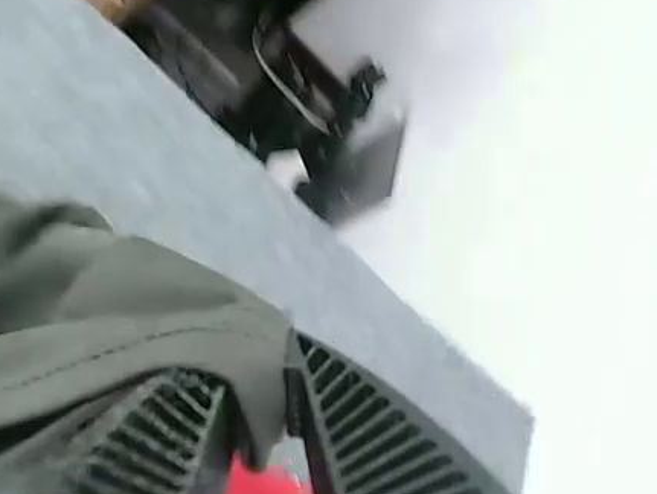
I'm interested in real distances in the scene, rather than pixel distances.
Query: How far do you reckon the spot at pixel (580,337) is from the spot at pixel (337,168)?
Result: roughly 0.88 meters
Query: Is the spot at pixel (267,290) less than 0.7 meters from the camera? Answer yes or no.
Result: yes
Query: So how far away from us is the spot at pixel (538,427) in this picture?
Result: roughly 0.73 meters
Query: distance the spot at pixel (538,427) and the spot at pixel (383,11)
Result: roughly 1.38 meters
Query: Please report the distance between the lens and the spot at pixel (337,168).
Result: roughly 1.57 meters
Query: What's the z-distance of the spot at pixel (383,11) from the camera?
Result: roughly 1.84 meters
